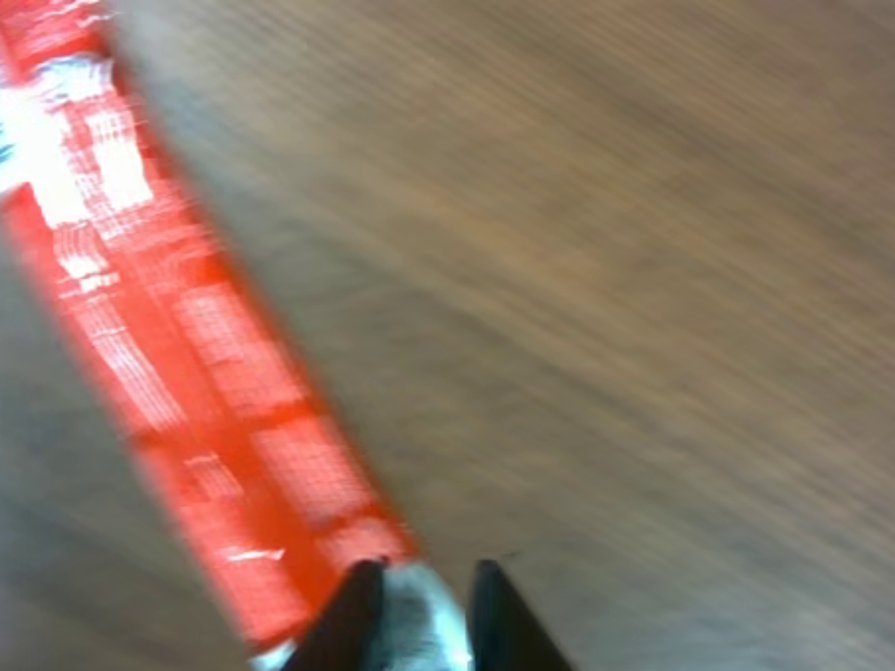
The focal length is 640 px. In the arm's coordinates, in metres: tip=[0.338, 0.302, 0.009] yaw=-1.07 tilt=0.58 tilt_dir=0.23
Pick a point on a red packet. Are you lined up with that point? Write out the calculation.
Red packet: at (4, 68)
Spot straight below the gripper: (411, 569)
Gap right in the image ≈ -0.071 m
Gap up in the image ≈ 0.083 m
Image right, in the arm's axes = (cos(yaw), sin(yaw)) = (cos(-1.07), sin(-1.07)) = (0.480, -0.877)
Image up, in the arm's axes = (-sin(yaw), cos(yaw)) = (0.877, 0.480)
Move = gap right × image right + gap up × image up = -0.071 × (0.480, -0.877) + 0.083 × (0.877, 0.480) = (0.039, 0.102) m
Target = tip + move = (0.338, 0.302) + (0.039, 0.102) = (0.377, 0.404) m
Length of the move = √(0.039² + 0.102²) = 0.109 m
Lined up (within 0.02 m)? 0.109 ≥ 0.02, so no
